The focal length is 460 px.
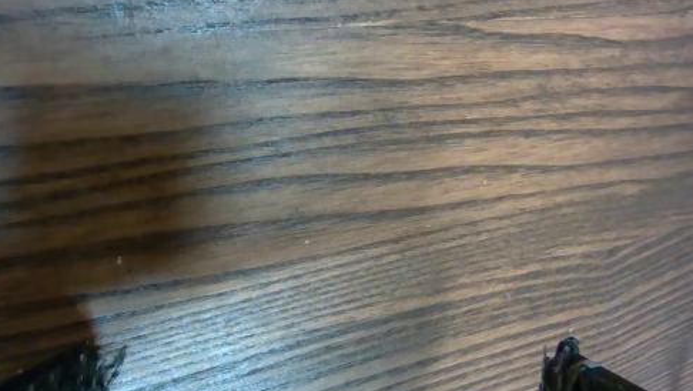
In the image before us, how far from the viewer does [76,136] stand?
8.6 cm

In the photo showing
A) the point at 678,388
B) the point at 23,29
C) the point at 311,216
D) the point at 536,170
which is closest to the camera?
the point at 23,29

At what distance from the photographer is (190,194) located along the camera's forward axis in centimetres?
9.6

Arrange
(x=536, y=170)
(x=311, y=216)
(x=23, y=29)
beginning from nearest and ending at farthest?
1. (x=23, y=29)
2. (x=311, y=216)
3. (x=536, y=170)

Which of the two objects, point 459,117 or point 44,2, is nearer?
point 44,2

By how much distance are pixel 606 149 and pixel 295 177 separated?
10.1cm

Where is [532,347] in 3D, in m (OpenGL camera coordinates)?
(0.059, -0.049, -0.148)

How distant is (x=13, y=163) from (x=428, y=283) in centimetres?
9.9

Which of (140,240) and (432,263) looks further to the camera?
(432,263)

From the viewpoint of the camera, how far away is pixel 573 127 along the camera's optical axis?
0.138 metres

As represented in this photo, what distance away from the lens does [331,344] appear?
0.117 m

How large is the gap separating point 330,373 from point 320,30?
84 millimetres

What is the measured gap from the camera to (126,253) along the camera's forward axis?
9.3 centimetres

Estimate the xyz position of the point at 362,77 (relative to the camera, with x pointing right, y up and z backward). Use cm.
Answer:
(0.4, 2.7, -10.8)

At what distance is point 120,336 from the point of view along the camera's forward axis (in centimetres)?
9.5

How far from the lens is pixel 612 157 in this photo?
14.7 centimetres

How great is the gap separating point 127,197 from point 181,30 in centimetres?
3.5

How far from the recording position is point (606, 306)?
0.160 metres

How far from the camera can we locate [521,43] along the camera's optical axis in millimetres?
124

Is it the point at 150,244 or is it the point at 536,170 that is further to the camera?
the point at 536,170

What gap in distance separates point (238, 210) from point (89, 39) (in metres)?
0.044

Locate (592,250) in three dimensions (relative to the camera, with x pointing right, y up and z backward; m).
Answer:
(0.079, -0.018, -0.151)
